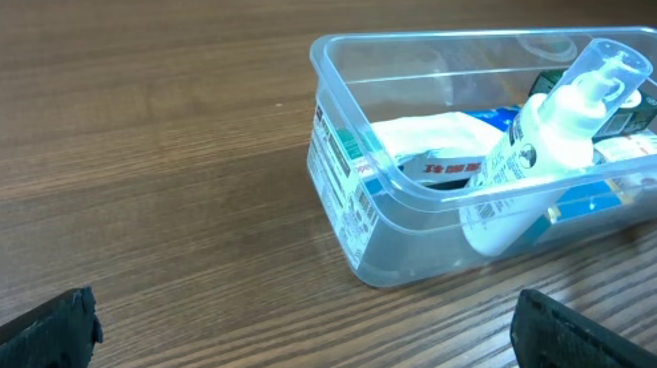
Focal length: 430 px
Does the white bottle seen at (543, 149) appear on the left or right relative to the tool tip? right
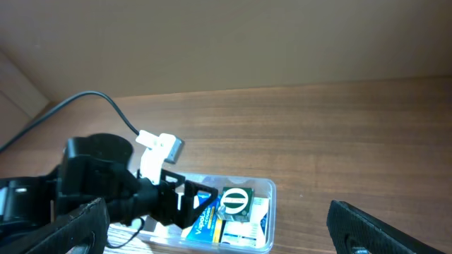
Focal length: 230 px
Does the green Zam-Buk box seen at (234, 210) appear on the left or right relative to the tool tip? right
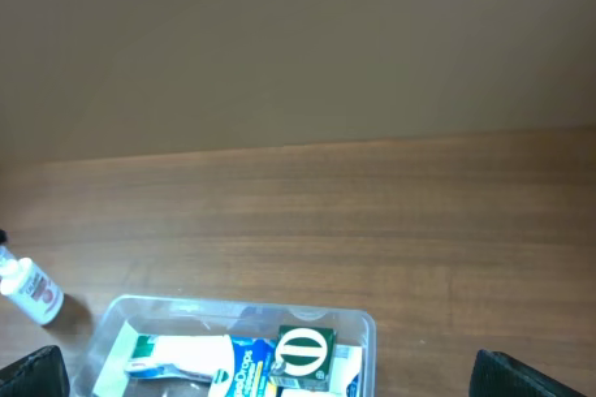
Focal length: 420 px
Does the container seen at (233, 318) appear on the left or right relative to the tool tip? left
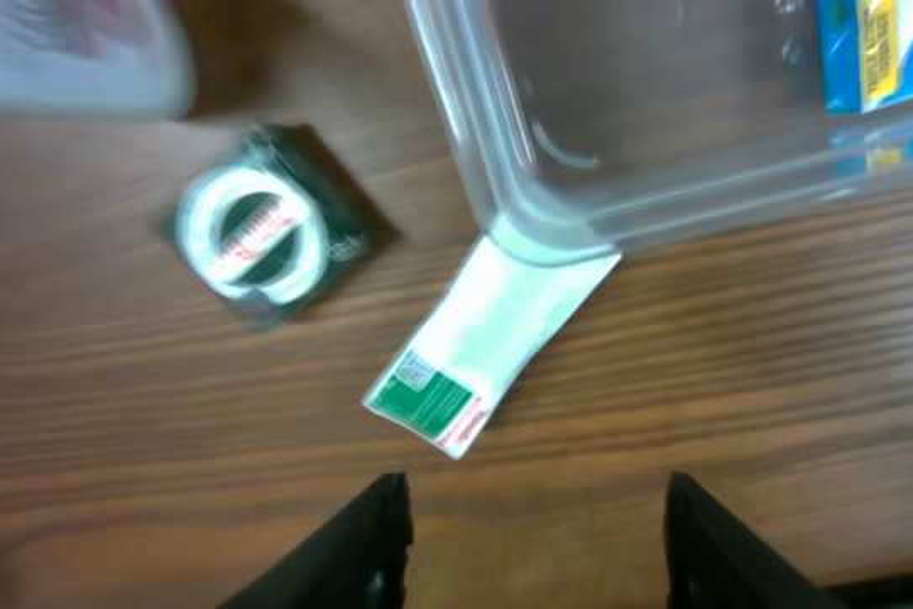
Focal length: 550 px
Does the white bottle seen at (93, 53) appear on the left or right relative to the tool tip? left
